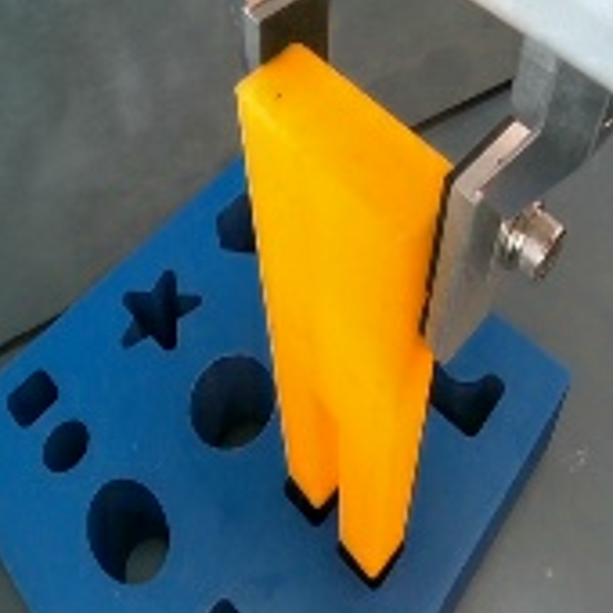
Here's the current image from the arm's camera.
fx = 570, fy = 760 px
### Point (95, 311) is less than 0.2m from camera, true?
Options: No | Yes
No

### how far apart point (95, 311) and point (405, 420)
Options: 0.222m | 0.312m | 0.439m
0.222m

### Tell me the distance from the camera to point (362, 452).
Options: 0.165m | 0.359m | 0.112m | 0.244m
0.165m

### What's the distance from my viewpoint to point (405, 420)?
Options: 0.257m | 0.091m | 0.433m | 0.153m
0.153m

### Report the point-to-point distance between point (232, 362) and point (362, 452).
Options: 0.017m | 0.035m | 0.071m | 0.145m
0.145m

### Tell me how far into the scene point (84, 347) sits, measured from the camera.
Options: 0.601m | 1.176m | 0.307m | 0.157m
0.307m

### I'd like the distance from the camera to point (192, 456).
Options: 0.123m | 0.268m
0.268m

